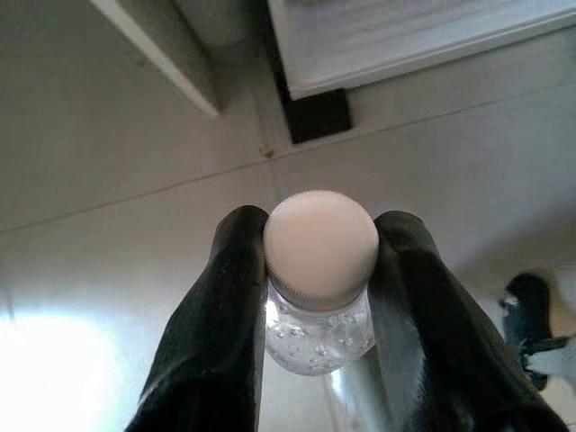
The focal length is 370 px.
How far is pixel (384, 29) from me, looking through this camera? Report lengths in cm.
Approximately 59.7 cm.
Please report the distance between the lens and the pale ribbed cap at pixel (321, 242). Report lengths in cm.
The camera is 8.6 cm from the pale ribbed cap at pixel (321, 242).
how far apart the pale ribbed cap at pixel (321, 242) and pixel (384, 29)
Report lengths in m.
About 0.615 m.
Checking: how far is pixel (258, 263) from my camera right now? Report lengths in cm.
7.8 cm or so.
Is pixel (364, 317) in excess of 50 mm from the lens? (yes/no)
yes
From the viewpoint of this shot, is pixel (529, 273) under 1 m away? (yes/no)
yes
